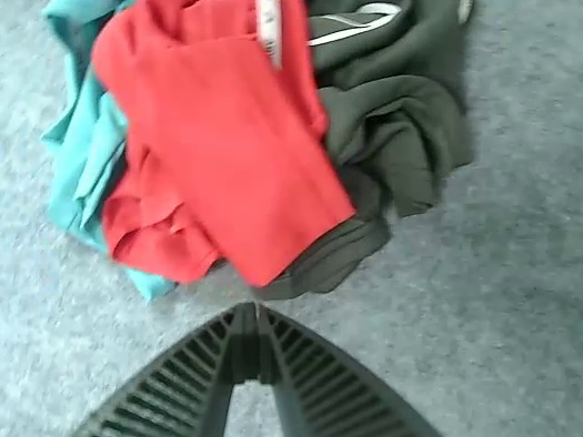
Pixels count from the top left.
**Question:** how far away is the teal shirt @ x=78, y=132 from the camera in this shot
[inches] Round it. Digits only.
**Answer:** 10

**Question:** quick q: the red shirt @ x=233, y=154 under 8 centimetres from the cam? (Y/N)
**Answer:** N

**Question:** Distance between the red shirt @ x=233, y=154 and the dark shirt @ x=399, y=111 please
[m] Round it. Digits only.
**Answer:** 0.08

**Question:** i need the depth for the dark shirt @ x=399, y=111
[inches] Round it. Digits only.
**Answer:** 9

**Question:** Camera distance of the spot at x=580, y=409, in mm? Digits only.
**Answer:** 257

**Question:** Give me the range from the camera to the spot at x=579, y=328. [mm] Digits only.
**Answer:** 257

